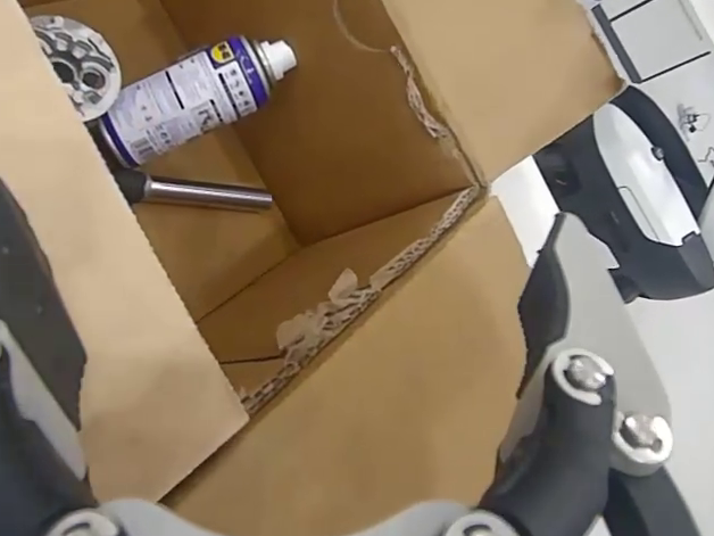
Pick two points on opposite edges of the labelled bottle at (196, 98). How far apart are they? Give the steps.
Real span ≈ 4.1 cm
Endpoints: (179, 61), (211, 130)
Apparent span = sqrt((211 - 179)^2 + (130 - 61)^2) = 76 px
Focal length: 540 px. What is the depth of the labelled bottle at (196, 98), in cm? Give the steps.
Distance = focal length * real span / apparent span = 540 * 4.1 / 76 = 29.1 cm
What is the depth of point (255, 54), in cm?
30.3
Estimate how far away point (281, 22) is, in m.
0.320
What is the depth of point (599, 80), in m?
0.338
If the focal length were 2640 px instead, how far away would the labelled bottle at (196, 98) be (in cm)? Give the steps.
Distance = focal length * real span / apparent span = 2640 * 4.1 / 76 = 142.4 cm
